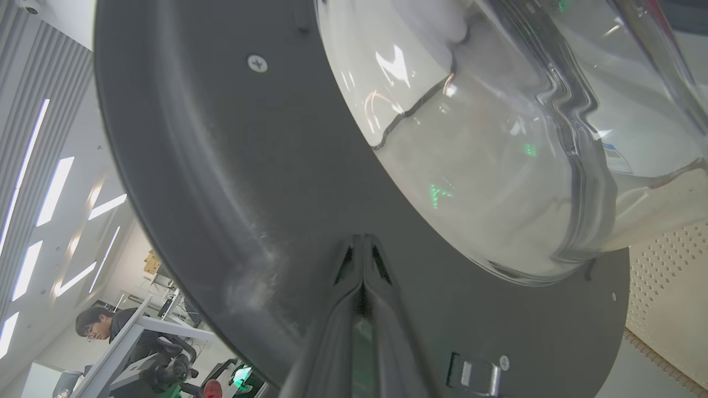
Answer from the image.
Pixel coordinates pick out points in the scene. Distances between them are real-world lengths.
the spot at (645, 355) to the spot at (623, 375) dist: 0.05m
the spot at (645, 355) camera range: 0.40m
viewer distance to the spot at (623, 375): 0.41m
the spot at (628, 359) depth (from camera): 0.42m
